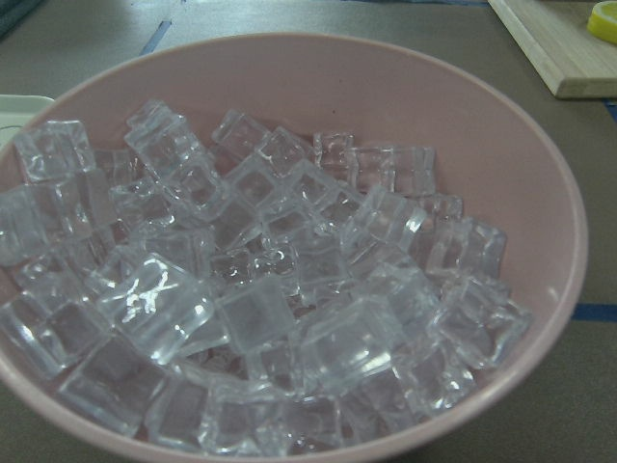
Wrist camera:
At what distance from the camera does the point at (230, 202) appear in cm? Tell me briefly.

19.7 cm or so.

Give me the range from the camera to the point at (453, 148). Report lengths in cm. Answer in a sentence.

Its depth is about 20.6 cm.

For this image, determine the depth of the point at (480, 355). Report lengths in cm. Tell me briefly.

Around 12.6 cm.

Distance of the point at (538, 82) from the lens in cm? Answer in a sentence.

The point at (538, 82) sits about 37.9 cm away.

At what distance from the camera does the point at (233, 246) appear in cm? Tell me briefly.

Somewhere near 19.8 cm.

